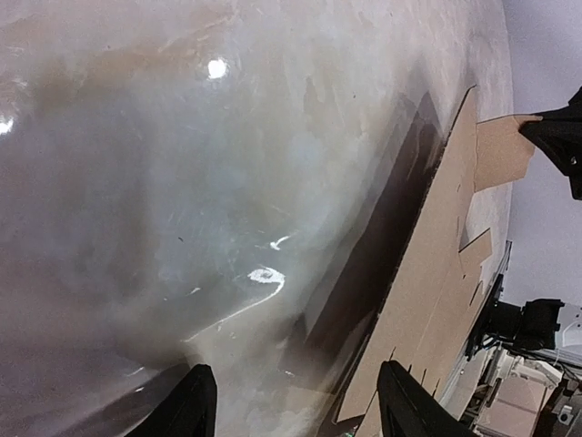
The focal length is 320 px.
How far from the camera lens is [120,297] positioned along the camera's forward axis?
0.251 feet

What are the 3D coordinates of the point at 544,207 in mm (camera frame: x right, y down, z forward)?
(538, -26, 538)

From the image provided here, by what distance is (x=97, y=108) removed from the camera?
0.211 ft

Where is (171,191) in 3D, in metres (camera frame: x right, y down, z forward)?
(-0.033, -0.007, 0.083)

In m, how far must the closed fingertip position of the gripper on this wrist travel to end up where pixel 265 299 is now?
0.031

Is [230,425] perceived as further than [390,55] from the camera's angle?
No

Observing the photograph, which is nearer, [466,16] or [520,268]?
[466,16]

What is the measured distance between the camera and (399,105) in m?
0.157

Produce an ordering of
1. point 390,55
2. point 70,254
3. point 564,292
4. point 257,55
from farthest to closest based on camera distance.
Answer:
point 564,292
point 390,55
point 257,55
point 70,254

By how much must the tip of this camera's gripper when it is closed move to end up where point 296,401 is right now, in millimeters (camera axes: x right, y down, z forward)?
(1, 39, 46)

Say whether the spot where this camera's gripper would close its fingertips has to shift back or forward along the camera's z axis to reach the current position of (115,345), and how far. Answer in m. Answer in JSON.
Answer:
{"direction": "back", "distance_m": 0.018}

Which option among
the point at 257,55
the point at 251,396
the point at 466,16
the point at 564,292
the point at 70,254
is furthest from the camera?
the point at 564,292

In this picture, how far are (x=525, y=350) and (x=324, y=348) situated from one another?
0.511 m

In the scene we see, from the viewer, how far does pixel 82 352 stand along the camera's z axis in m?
0.069

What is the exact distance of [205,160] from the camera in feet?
0.289

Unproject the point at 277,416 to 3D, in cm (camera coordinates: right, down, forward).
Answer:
(-0.7, 9.3, 13.3)

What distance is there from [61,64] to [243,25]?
2.19 inches

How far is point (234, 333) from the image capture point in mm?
106

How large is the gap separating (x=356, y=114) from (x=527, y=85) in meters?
0.555

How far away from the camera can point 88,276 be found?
6.9cm

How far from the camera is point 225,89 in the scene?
8.8 cm

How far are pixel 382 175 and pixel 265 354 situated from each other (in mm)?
100

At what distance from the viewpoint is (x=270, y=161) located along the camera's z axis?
0.344 ft

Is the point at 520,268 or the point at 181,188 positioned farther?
the point at 520,268

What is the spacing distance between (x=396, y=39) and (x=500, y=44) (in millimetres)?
360

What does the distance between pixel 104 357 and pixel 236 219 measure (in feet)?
0.192

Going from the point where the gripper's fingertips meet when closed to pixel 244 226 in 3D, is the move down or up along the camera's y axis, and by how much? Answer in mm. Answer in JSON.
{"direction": "up", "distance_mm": 48}
